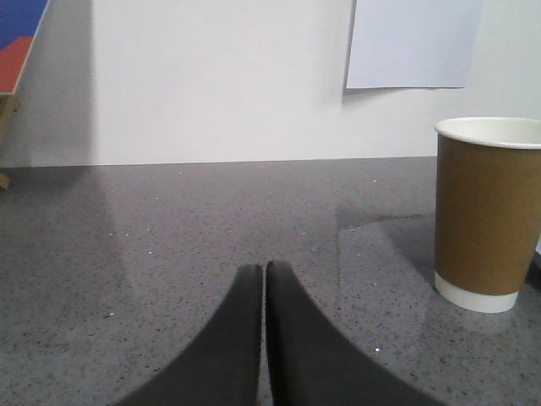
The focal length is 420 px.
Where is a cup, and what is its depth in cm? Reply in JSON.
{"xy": [489, 156], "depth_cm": 26.7}
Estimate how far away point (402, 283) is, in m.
0.34
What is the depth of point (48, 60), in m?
0.62
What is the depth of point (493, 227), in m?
0.28
